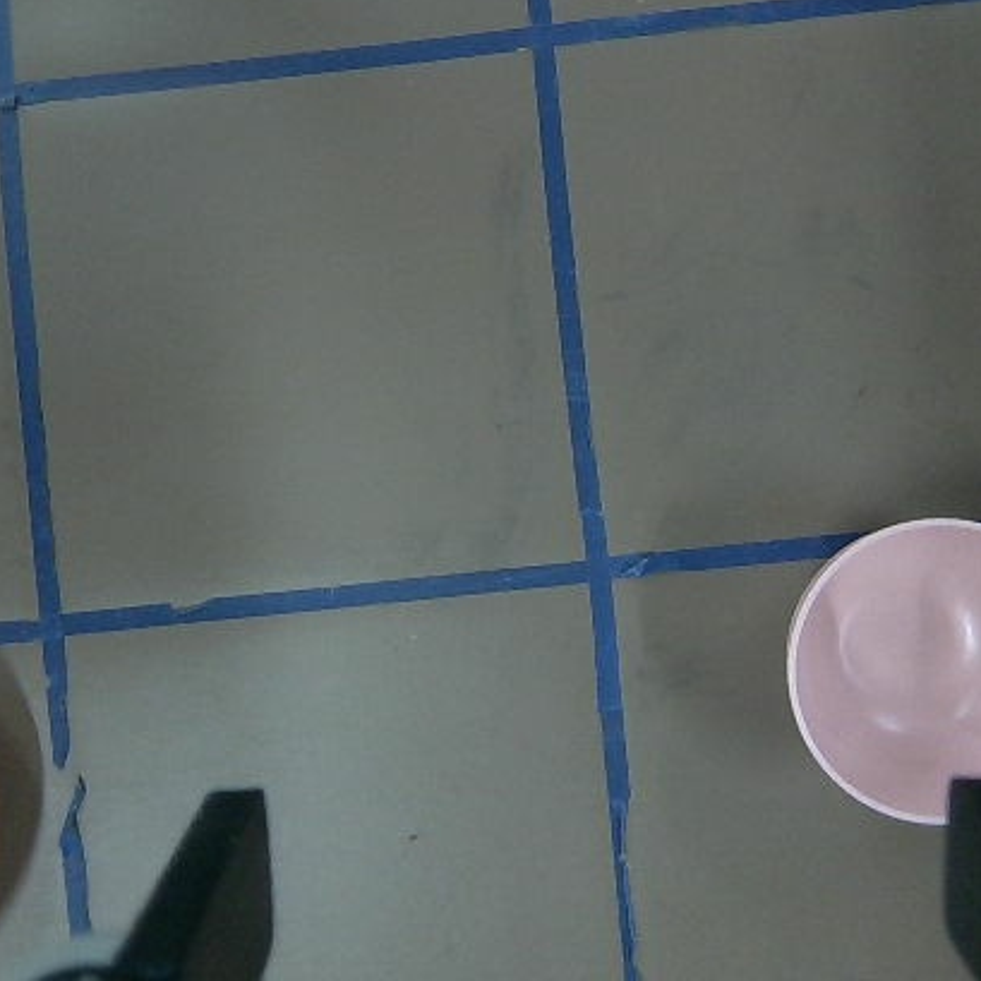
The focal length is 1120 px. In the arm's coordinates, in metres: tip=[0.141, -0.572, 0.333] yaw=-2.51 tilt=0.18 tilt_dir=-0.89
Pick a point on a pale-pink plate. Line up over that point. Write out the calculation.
Pale-pink plate: at (941, 646)
Spot straight below the gripper: (562, 596)
Offset right in the image ≈ 0.164 m
Offset up in the image ≈ -0.025 m
Image right, in the arm's axes = (cos(yaw), sin(yaw)) = (cos(-2.51), sin(-2.51)) = (-0.807, -0.590)
Image up, in the arm's axes = (-sin(yaw), cos(yaw)) = (0.590, -0.807)
Move = offset right × image right + offset up × image up = 0.164 × (-0.807, -0.590) + (-0.025) × (0.590, -0.807) = (-0.147, -0.077) m
New position = tip + move = (0.141, -0.572) + (-0.147, -0.077) = (-0.006, -0.649) m
Length of the move = √((-0.147)² + (-0.077)²) = 0.166 m
Lined up before moving (within 0.02 m)? 0.166 ≥ 0.02, so no
